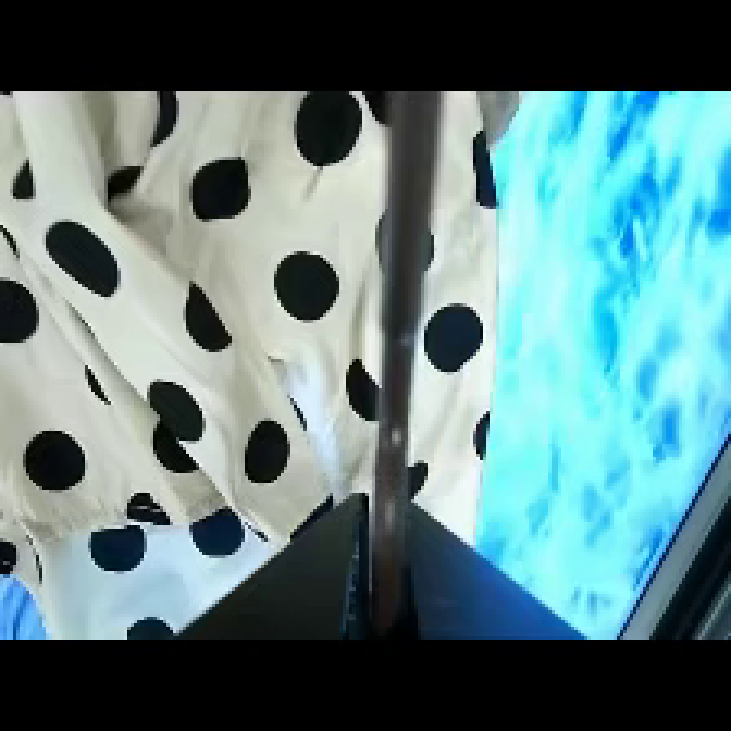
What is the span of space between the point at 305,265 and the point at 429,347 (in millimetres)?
65

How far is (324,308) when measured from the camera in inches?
13.20

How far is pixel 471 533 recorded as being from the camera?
377mm

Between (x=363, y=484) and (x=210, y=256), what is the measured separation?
0.128 meters

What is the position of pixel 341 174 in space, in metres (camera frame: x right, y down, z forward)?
(0.000, -0.080, 0.304)

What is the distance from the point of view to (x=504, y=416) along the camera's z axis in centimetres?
36.5

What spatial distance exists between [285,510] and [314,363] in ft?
0.224

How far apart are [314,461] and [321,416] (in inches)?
0.86

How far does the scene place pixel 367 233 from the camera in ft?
1.048

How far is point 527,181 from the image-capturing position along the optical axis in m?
0.330

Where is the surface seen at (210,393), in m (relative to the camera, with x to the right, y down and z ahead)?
(-0.053, 0.006, 0.319)

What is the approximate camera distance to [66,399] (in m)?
0.352

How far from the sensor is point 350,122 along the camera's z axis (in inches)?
11.53

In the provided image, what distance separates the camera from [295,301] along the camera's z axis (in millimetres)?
331

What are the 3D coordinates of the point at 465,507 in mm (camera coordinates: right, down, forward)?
(59, 61, 372)

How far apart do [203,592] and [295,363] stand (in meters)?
0.131

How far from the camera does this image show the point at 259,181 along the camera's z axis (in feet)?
0.997

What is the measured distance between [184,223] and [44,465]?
0.141 m
